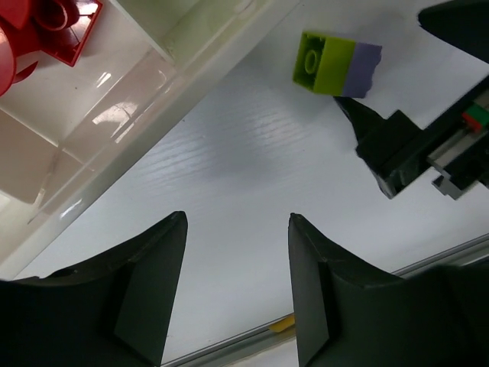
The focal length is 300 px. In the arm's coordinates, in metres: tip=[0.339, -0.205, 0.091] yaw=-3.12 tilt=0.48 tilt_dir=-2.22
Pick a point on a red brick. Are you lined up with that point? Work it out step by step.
Red brick: at (53, 23)
Where the gripper would land: (203, 158)
Offset right in the picture ≈ -0.067 m
Offset up in the picture ≈ 0.086 m
Picture right, in the arm's axes = (cos(yaw), sin(yaw)) = (cos(-3.12), sin(-3.12)) = (-1.000, -0.022)
Picture up, in the arm's axes = (-sin(yaw), cos(yaw)) = (0.022, -1.000)
Move = offset right × picture right + offset up × picture up = -0.067 × (-1.000, -0.022) + 0.086 × (0.022, -1.000) = (0.069, -0.085) m
New position = tip + move = (0.339, -0.205) + (0.069, -0.085) = (0.408, -0.290) m
Distance to move = √(0.069² + (-0.085)²) = 0.109 m
Lined up (within 0.02 m)? 0.109 ≥ 0.02, so no
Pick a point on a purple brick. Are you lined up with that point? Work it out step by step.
Purple brick: at (361, 69)
Where the gripper would land: (203, 158)
Offset right in the picture ≈ 0.093 m
Offset up in the picture ≈ 0.061 m
Picture right, in the arm's axes = (cos(yaw), sin(yaw)) = (cos(-3.12), sin(-3.12)) = (-1.000, -0.022)
Picture up, in the arm's axes = (-sin(yaw), cos(yaw)) = (0.022, -1.000)
Move = offset right × picture right + offset up × picture up = 0.093 × (-1.000, -0.022) + 0.061 × (0.022, -1.000) = (-0.092, -0.063) m
New position = tip + move = (0.339, -0.205) + (-0.092, -0.063) = (0.247, -0.268) m
Distance to move = √((-0.092)² + (-0.063)²) = 0.112 m
Lined up (within 0.02 m)? 0.112 ≥ 0.02, so no
